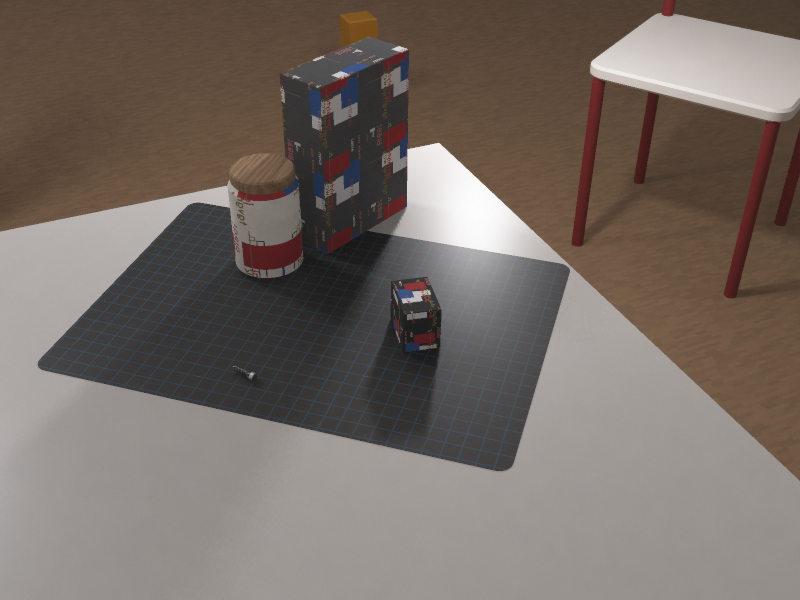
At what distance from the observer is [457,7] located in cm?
374.9

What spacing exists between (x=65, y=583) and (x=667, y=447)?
0.544 m

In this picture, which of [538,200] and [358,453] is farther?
[538,200]

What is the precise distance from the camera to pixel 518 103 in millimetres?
3039

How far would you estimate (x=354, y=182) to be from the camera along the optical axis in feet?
3.820

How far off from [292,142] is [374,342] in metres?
0.261

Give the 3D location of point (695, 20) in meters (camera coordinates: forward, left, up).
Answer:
(2.334, -0.707, 0.669)

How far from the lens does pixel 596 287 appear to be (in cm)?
222.8

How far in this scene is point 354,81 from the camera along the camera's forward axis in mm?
1093

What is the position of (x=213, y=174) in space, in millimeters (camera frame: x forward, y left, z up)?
(2650, 507, 341)

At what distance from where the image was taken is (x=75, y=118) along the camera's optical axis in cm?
292.8

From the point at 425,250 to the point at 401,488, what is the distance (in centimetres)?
39.2

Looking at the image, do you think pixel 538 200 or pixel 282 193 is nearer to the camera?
pixel 282 193

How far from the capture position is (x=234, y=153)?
2751mm

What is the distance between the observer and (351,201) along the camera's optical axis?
1174 mm

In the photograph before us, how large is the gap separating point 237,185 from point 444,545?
0.469 meters

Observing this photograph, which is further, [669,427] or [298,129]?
[298,129]
